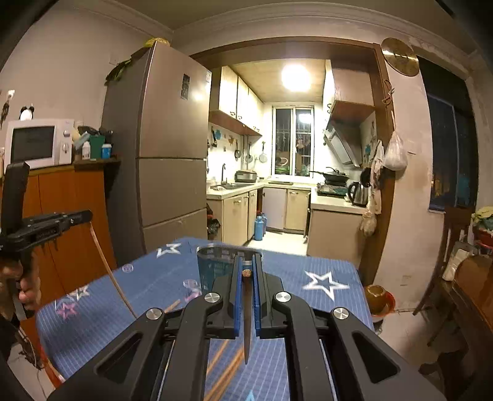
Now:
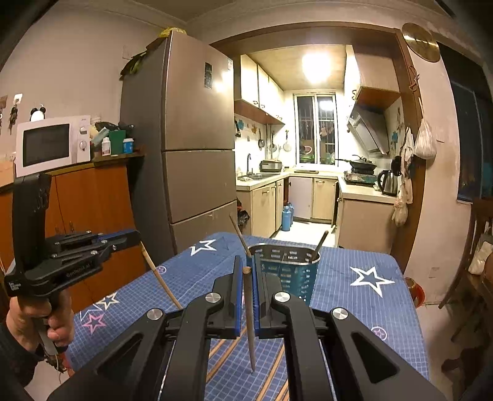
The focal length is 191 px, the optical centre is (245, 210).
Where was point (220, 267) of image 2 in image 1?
[183, 268]
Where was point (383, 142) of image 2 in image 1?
[357, 155]
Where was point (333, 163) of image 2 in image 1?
[308, 174]
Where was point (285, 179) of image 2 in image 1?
[259, 189]
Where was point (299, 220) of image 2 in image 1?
[272, 230]
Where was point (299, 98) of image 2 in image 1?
[278, 110]
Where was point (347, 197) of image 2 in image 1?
[316, 207]
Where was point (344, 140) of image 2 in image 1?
[319, 152]
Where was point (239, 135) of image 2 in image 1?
[215, 145]
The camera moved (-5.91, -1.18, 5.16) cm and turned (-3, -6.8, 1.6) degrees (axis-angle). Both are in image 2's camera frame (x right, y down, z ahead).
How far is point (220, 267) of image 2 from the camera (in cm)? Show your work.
In image 1: (183, 268)
Lens distortion: too large to triangulate
Depth ≈ 57.8 cm
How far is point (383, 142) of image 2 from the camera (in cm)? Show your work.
In image 1: (357, 155)
Lens distortion: too large to triangulate
Depth ≈ 152.8 cm
